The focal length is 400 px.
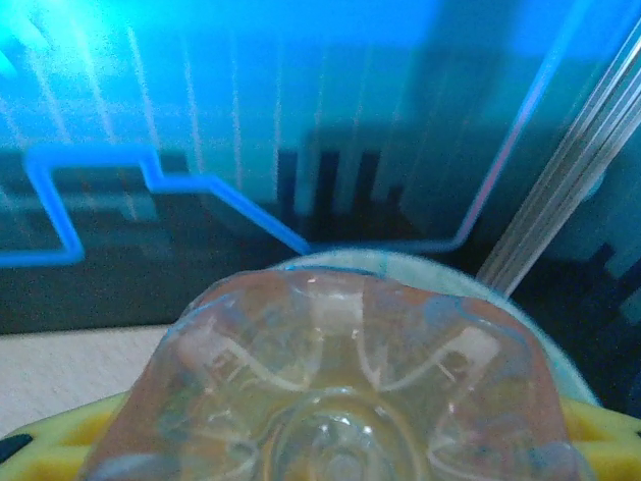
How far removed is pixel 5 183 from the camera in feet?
1.23

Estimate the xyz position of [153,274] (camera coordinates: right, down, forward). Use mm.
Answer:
(-208, 43, 497)

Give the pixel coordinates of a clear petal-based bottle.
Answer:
[332, 381]

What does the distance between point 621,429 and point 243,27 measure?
0.33 m

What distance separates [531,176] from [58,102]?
48.6cm

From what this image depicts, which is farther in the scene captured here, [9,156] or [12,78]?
[9,156]

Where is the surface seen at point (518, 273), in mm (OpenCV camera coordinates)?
(273, 46, 546)

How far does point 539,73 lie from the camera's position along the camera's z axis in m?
0.37

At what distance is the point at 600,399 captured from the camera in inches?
17.00

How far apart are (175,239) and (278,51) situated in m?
0.24

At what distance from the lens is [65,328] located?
547 millimetres

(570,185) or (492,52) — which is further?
(570,185)

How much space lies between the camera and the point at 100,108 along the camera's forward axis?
33.9 cm

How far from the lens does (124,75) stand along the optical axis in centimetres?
32.2

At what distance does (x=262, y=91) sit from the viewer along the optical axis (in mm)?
348

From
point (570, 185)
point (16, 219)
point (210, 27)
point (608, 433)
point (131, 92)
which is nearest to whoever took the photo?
point (608, 433)

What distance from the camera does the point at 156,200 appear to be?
417 mm

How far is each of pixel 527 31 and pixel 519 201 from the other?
21.3cm
